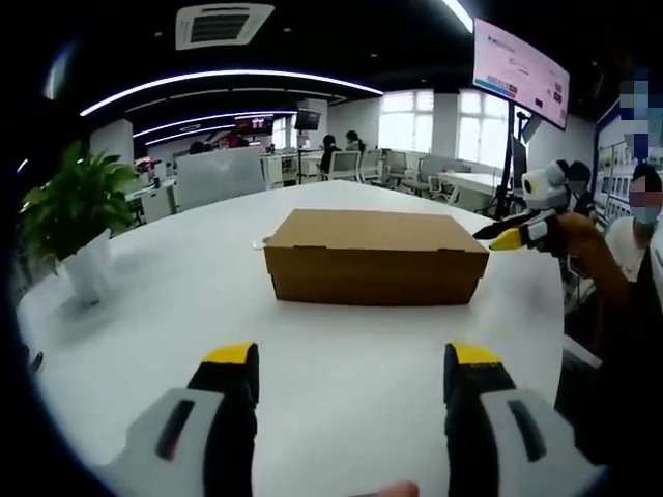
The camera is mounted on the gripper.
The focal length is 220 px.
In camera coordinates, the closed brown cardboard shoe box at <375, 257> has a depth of 26.1 centimetres.
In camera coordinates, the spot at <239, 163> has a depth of 96.6 centimetres.
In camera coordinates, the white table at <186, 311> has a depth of 26.3 centimetres.
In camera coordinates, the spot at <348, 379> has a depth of 19.7 centimetres.
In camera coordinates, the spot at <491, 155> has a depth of 368.2 centimetres.
